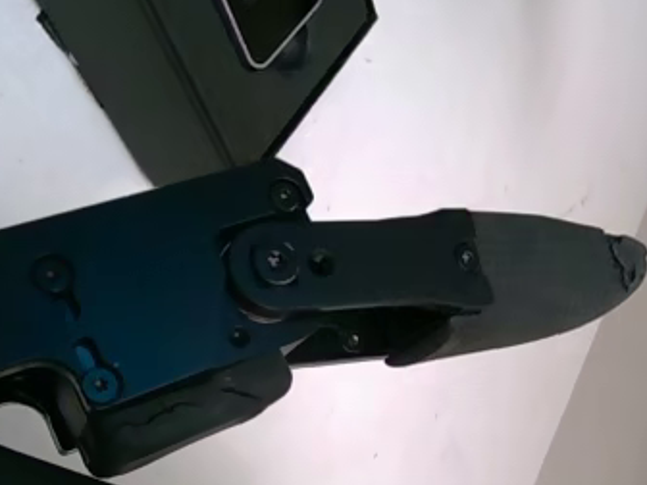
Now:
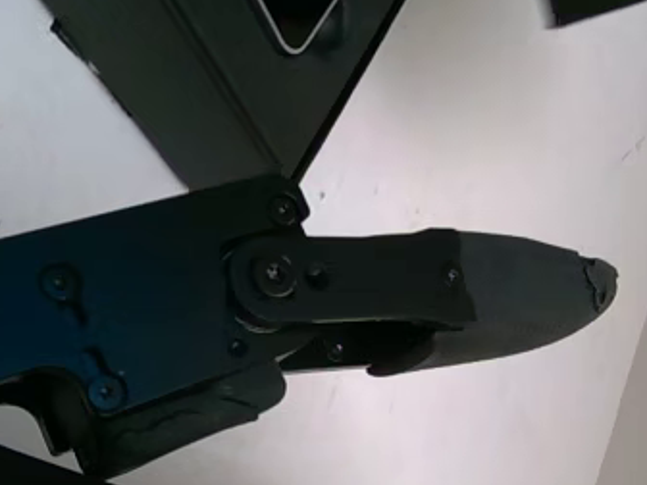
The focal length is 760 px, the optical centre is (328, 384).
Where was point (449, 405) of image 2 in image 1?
[385, 423]
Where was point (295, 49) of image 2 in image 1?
[259, 64]
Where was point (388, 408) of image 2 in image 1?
[325, 418]
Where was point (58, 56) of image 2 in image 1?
[41, 45]
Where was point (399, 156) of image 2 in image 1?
[353, 181]
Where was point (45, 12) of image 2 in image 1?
[32, 2]
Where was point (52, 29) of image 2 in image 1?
[38, 19]
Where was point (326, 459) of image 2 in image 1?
[261, 458]
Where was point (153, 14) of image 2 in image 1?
[132, 16]
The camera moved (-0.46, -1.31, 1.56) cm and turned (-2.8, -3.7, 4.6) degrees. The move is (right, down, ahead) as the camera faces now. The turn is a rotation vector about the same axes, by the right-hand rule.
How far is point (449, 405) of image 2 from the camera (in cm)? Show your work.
Same point in image 1: (385, 423)
Lens distortion: small
Corrected for the turn = (385, 423) rotated by (2.8, 3.7, -4.6) degrees = (436, 379)
Shift in y = 379 - 405 = -26 px
Pixels from centre = 379 - 384 = -5 px
Depth = (focal length × move down - pixels from centre × move ahead) / shift = (760 × (-1.31) - (-5) × 1.56) / (-26) = (-995.6 - (-7.8)) / (-26) = -987.8 / (-26) = 38.0 cm
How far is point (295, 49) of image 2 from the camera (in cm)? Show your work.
Same point in image 1: (259, 64)
Lens distortion: small
Corrected for the turn = (259, 64) rotated by (2.8, 3.7, -4.6) degrees = (280, 26)
Shift in y = 26 - 49 = -23 px
Pixels from centre = 26 - 384 = -358 px
Depth = (focal length × move down - pixels from centre × move ahead) / shift = (760 × (-1.31) - (-358) × 1.56) / (-23) = (-995.6 - (-558.48)) / (-23) = -437.12 / (-23) = 19.0 cm
